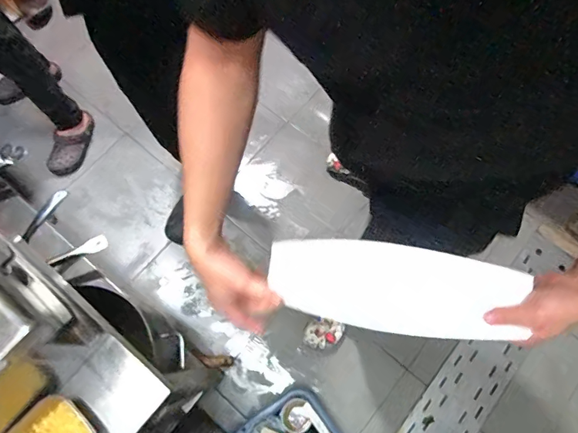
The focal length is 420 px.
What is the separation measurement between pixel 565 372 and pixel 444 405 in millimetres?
368

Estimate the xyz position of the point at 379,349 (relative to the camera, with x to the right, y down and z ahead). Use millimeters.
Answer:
(260, 383, 1208)

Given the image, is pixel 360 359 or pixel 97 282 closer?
pixel 97 282

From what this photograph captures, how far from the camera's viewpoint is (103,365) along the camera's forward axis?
2.195ft

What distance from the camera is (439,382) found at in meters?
1.152

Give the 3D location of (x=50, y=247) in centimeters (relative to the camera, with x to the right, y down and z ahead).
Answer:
(-66.6, 8.6, 118.0)

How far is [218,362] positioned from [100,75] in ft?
3.332

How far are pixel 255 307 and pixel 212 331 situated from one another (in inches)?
26.76

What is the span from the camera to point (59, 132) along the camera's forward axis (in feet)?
4.121

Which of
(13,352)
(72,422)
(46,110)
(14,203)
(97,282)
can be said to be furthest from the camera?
(46,110)

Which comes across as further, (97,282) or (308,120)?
(308,120)

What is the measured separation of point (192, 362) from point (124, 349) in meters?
0.382

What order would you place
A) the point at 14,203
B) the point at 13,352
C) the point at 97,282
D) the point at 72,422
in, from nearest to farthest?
1. the point at 13,352
2. the point at 72,422
3. the point at 97,282
4. the point at 14,203

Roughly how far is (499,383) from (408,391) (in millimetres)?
251

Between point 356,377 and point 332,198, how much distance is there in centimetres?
54.4

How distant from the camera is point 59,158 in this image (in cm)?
126.3

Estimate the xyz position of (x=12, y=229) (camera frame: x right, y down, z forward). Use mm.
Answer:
(-780, 36, 1188)

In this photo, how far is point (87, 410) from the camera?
64.7cm

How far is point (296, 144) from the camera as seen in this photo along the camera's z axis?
1.383 meters

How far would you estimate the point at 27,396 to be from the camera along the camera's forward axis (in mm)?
573

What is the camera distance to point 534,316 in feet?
1.452

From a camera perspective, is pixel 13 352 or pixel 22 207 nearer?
pixel 13 352

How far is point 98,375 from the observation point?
0.664m
